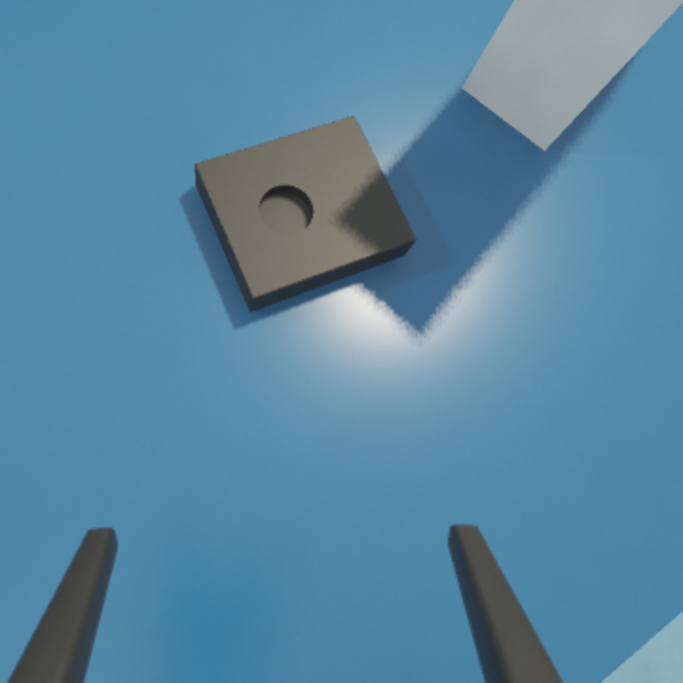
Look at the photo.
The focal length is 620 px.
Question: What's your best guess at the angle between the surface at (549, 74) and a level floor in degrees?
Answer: 90

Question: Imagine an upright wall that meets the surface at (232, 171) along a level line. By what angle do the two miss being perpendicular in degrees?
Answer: 0

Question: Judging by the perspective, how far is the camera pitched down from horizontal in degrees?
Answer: 70

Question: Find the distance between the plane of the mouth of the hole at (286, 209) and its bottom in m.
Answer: 0.007

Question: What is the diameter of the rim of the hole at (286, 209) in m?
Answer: 0.023

